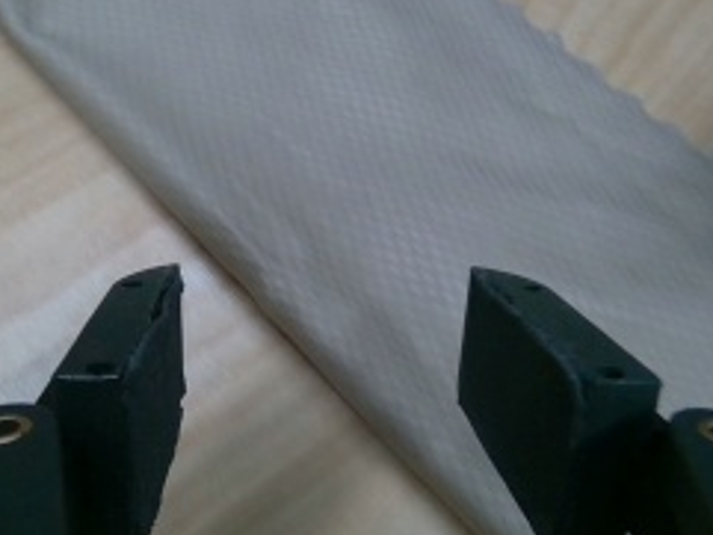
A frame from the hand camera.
Input: What's the distance to the cloth located at (x=403, y=119) from the camera position, in centimetres?
Output: 16.9 centimetres.
Input: At what distance from the camera does the spot at (x=353, y=258) appear, in centimetres?
Output: 14.6 centimetres, roughly.
Input: distance from camera to the spot at (x=297, y=122), in centimetres?
Output: Roughly 16.1 centimetres.
Input: How far is the spot at (x=214, y=397) from where the picture was taken, in centimetres?
Output: It's about 12.5 centimetres away.
Input: Looking at this photo, is the spot at (x=119, y=506) or the spot at (x=383, y=362) farther from where the picture was taken?
Output: It's the spot at (x=383, y=362).
